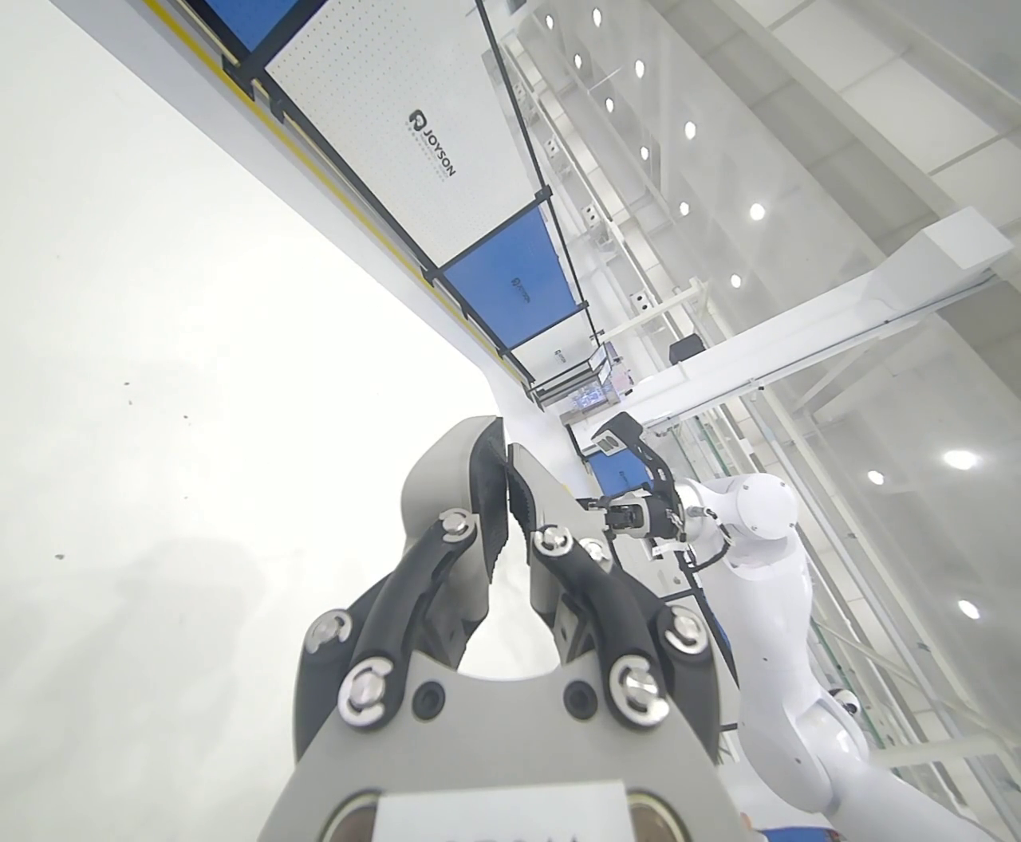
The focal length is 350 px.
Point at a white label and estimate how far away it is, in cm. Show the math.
Position in the image: (565, 811)
Endpoints: (377, 811), (628, 811)
Size in pixels = 628 − 377 = 251 px
Real size ≈ 3.3 cm
Distance = focal length × real size / size in pixels = 350 × 3.3 / 251 = 4.6 cm
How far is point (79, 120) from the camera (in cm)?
21.7
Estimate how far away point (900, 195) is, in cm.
261.5
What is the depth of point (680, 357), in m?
3.37
